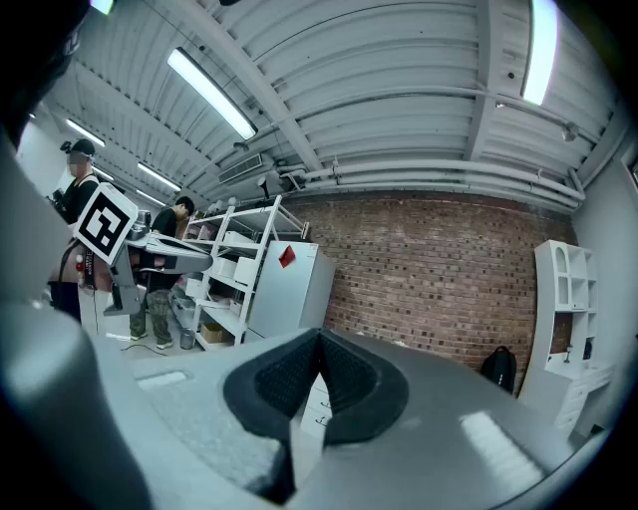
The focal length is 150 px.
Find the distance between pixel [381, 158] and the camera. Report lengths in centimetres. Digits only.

166.2

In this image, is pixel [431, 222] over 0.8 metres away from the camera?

Yep

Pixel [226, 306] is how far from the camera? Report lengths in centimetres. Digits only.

173.0

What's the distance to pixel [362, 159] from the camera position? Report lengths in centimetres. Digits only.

175.3

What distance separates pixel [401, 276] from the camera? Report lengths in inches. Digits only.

54.8

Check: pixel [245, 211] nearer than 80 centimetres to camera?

Nope

